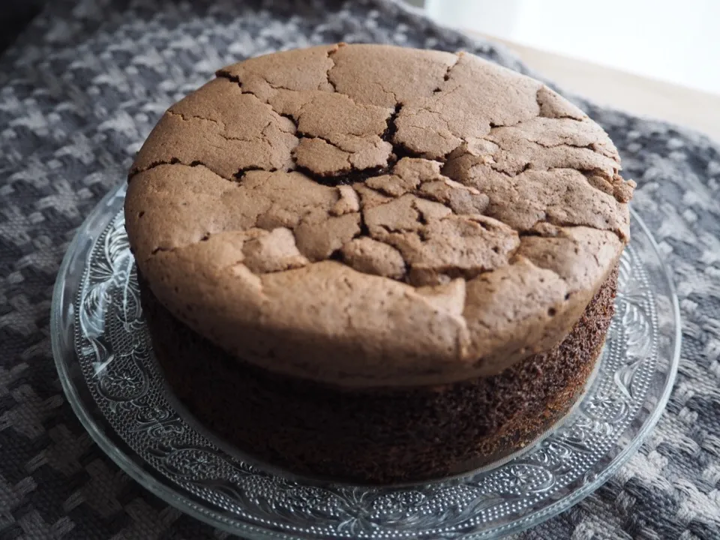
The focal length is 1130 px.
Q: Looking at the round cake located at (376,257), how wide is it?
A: It measures about 7.7 in.
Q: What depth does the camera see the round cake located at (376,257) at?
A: About 17.3 in from the camera.
